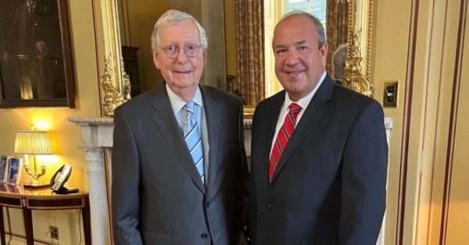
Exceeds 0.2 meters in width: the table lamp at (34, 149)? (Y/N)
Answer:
Y
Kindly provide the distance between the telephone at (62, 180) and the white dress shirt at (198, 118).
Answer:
1.50 meters
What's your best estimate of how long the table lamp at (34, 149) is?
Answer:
0.36 meters
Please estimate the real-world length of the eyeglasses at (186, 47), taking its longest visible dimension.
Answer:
0.14 meters
